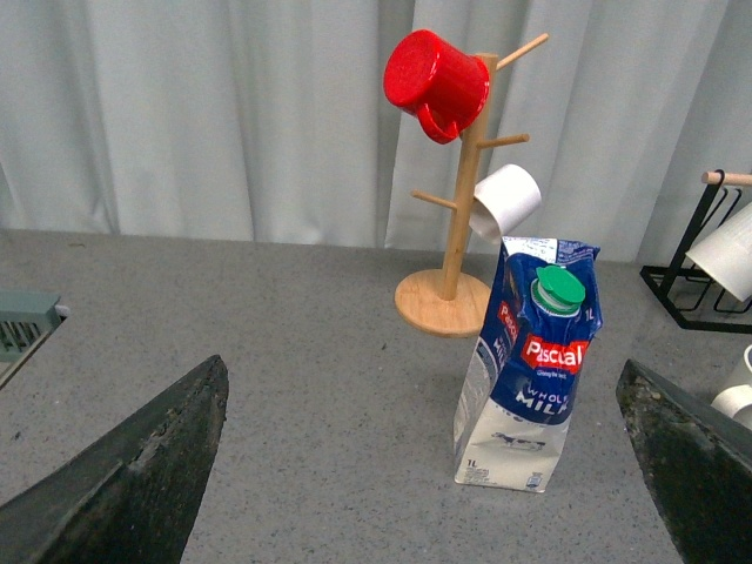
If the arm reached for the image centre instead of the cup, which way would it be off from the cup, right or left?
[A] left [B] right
[A] left
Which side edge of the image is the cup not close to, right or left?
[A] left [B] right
[A] left
